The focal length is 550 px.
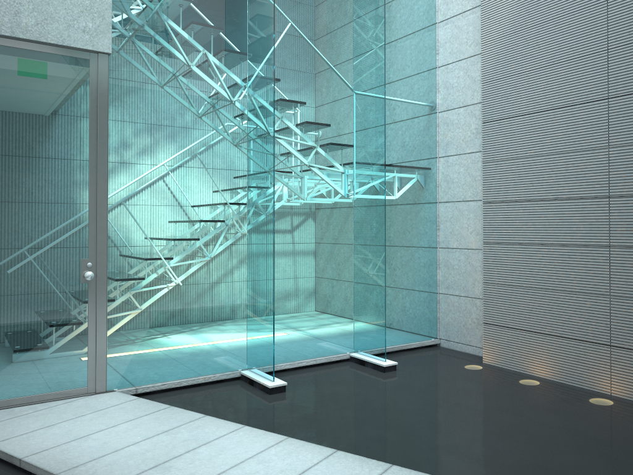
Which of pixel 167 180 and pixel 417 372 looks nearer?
pixel 167 180

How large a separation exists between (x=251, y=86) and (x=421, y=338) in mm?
2575

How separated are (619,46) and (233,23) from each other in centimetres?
251

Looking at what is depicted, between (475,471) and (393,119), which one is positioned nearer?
(475,471)

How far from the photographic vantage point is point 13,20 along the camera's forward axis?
3.04 m

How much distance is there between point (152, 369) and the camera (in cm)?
346

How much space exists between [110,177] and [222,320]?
119 cm

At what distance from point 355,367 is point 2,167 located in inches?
106

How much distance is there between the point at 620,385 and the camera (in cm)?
337

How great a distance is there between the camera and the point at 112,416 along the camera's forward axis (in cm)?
287

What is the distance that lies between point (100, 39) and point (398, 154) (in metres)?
2.46

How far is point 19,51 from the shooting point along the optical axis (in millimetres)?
3074

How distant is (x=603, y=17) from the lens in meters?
3.48

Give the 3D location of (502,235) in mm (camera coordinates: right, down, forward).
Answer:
(1398, 126, 4111)

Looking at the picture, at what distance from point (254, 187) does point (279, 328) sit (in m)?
1.05

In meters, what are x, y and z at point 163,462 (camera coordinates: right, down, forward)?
(-0.64, 1.03, 2.30)

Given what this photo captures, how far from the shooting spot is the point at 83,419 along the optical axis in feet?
9.27

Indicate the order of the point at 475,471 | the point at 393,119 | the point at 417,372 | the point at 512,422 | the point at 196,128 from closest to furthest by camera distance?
the point at 475,471 < the point at 512,422 < the point at 196,128 < the point at 417,372 < the point at 393,119

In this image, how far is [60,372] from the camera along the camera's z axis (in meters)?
3.17

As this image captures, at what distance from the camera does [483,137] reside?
4.27 metres

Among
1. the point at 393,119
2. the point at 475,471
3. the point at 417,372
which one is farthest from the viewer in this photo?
the point at 393,119

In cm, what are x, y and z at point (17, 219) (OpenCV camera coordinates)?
(-167, 0, 306)

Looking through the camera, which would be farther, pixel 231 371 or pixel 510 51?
pixel 510 51
